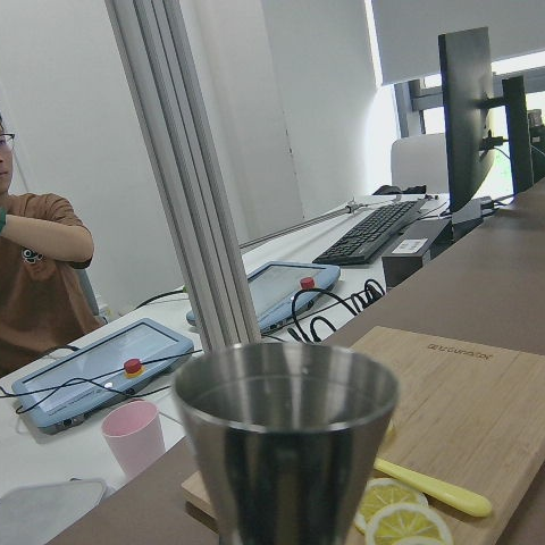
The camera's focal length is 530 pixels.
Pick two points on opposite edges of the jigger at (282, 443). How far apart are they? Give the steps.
Physical span ≈ 7.7 cm
Edges: (190, 443), (379, 443)
Span in pixels = 379 - 190 = 189 px
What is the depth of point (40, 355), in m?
1.396
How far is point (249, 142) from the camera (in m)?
2.580
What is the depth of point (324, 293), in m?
1.009
